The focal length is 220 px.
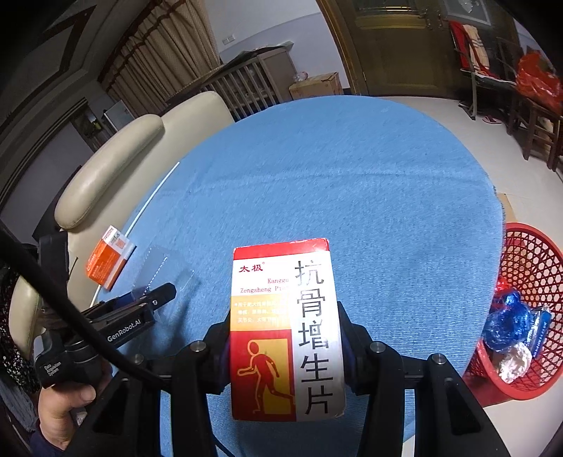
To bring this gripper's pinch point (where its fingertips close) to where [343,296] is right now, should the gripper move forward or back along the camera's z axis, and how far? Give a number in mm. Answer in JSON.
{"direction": "forward", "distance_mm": 57}

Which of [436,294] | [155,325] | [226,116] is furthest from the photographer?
[226,116]

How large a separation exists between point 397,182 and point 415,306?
16.1 centimetres

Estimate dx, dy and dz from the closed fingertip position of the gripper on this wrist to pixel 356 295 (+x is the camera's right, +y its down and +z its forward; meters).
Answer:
(0.062, 0.006, 0.052)

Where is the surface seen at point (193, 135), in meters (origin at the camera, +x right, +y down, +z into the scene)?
(-0.373, -0.460, 0.747)

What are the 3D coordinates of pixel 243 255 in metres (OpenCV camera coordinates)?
(-0.019, 0.004, 0.100)

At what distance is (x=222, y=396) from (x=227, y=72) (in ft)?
7.64

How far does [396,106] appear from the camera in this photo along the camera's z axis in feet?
1.20

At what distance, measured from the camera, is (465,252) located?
154mm

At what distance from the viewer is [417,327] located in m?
0.14

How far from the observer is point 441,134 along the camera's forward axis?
0.26 meters

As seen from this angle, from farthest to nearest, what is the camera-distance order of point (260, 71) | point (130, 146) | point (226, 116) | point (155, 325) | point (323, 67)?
point (323, 67) → point (260, 71) → point (226, 116) → point (130, 146) → point (155, 325)

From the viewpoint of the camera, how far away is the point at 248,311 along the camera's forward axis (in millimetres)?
88

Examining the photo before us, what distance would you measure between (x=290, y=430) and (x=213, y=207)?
345 mm

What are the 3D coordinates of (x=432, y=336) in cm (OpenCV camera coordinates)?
(11.7, 7.0, 13.1)

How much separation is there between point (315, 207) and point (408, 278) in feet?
0.47

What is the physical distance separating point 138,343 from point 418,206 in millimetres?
415

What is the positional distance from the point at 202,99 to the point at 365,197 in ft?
3.01

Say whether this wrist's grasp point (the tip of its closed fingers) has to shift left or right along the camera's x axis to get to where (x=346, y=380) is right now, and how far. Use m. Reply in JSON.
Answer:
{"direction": "right", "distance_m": 0.023}

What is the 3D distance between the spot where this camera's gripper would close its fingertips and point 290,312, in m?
0.04

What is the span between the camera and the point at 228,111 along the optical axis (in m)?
0.89

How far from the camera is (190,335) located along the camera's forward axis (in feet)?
0.73

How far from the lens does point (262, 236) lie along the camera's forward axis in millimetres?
272

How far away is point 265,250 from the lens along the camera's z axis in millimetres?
100

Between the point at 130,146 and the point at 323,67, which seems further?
the point at 323,67

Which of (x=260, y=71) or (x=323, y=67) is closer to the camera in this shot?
(x=260, y=71)

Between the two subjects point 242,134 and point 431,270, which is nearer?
point 431,270
